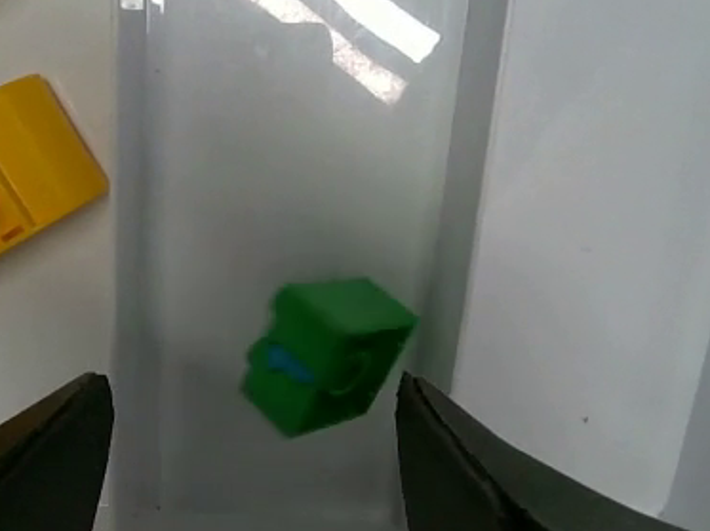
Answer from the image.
Estimate depth: the spot at pixel (530, 326).
(A) 4 in (B) 8 in
-> B
Estimate depth: the green lego at (326, 353).
(A) 4 in (B) 6 in (C) 10 in (D) 2 in
-> B
Estimate depth: the spot at pixel (577, 303).
(A) 5 in (B) 8 in (C) 3 in
-> B
Estimate depth: the spot at pixel (122, 16).
(A) 13 in (B) 7 in (C) 4 in
-> B
